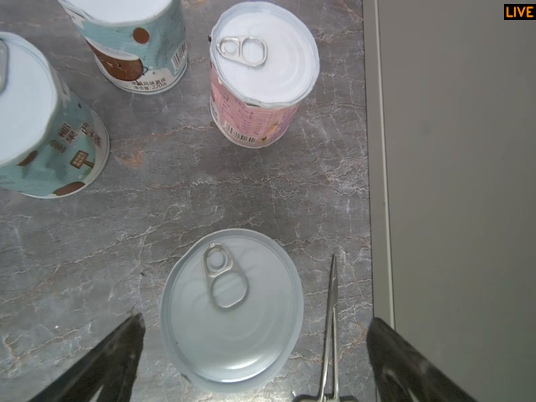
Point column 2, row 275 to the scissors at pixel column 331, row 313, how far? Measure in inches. Roughly 9.4 inches.
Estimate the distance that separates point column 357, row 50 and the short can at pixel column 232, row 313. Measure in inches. ~10.8 inches
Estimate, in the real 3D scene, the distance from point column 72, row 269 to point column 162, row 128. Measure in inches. ~4.6 inches
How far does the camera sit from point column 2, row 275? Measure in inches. The depth is 5.5 inches.
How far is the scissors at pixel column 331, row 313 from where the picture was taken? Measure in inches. 7.5 inches or so.
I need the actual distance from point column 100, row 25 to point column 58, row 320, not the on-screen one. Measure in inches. Around 7.0 inches, point to point.
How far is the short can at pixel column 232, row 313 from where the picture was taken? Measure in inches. I'd say 4.6 inches.
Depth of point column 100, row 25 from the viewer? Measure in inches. I'd estimate 4.9 inches.
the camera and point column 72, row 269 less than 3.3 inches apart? No.
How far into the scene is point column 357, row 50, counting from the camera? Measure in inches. Roughly 9.9 inches.
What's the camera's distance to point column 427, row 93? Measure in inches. 6.9 inches from the camera.
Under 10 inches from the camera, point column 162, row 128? Yes.
